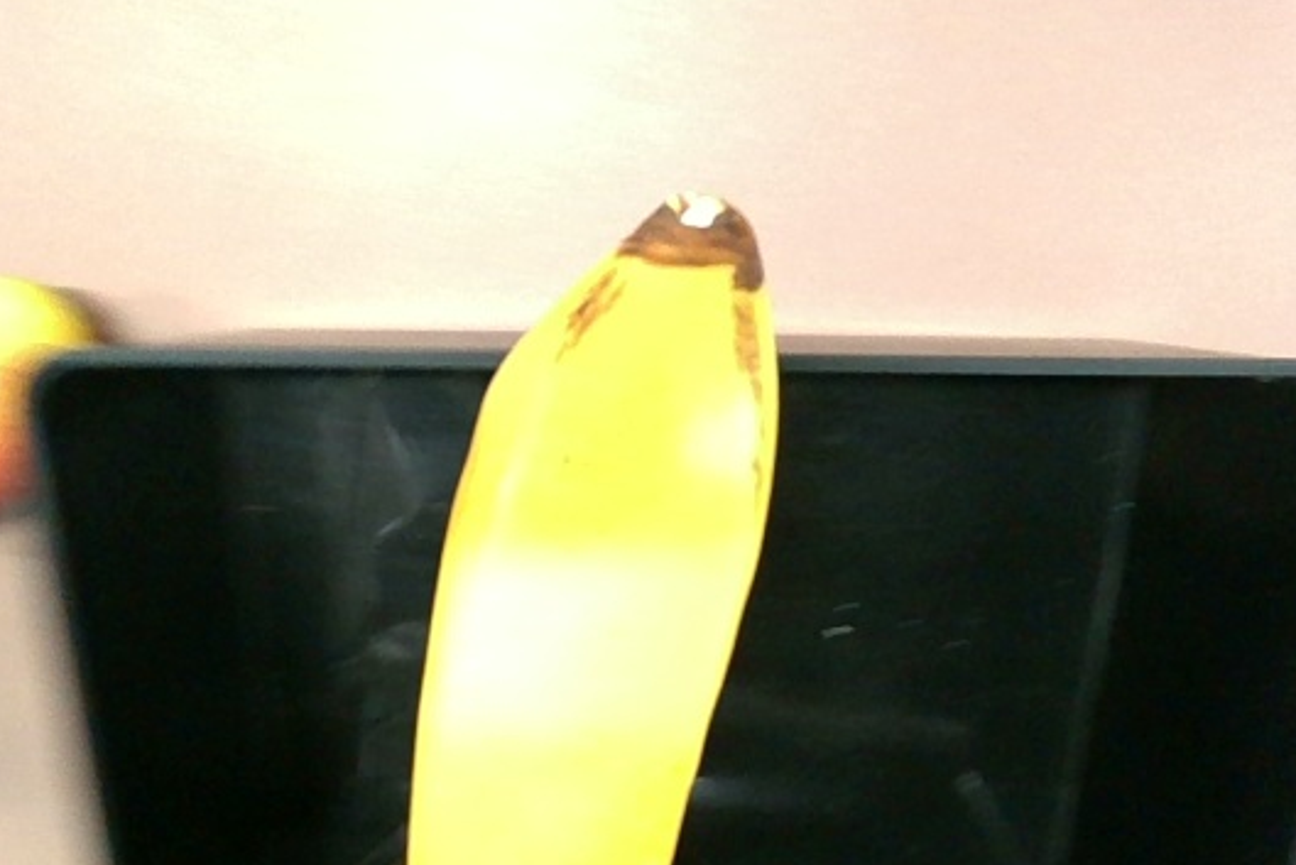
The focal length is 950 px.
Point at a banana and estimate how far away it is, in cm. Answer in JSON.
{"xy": [586, 679], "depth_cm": 10.7}
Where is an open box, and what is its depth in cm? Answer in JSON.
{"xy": [990, 633], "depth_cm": 33.3}
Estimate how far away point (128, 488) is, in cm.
25.2
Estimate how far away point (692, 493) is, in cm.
10.3
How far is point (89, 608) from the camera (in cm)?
23.7
